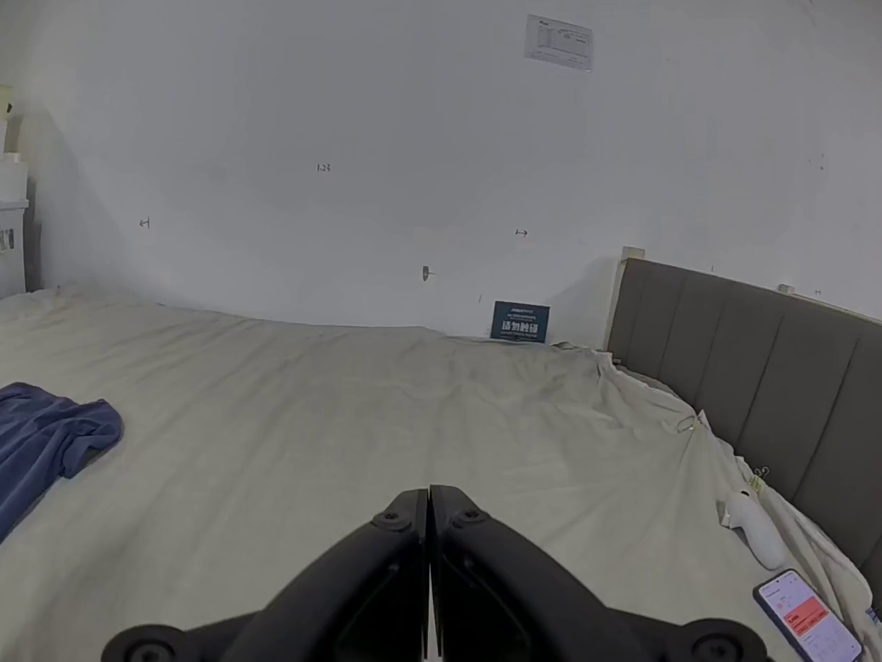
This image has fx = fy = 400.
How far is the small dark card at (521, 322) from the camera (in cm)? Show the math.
Physical size ≈ 17.4 cm
Opposite edges: (492, 319), (546, 325)
Apparent size = sqrt((546 - 492)^2 + (325 - 319)^2) = 54 px
Distance from the camera = focal length * physical size / apparent size = 400 * 17.4 / 54 = 128.9 cm
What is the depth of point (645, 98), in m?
1.062
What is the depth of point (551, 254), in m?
1.178
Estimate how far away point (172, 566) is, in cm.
27.7
